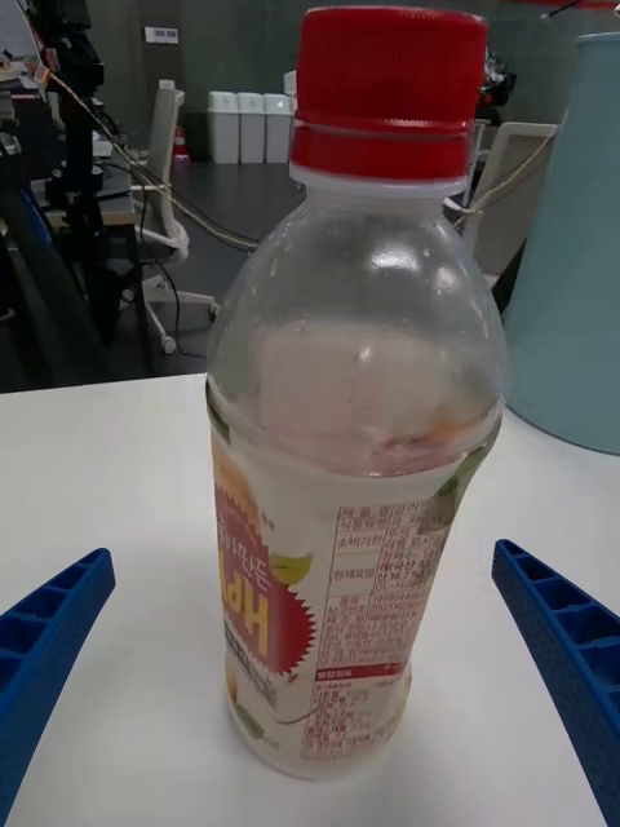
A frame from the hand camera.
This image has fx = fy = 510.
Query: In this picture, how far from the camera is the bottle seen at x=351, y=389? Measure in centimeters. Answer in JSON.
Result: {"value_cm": 8.9}
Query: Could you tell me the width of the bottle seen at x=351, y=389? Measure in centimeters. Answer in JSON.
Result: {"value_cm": 6.1}
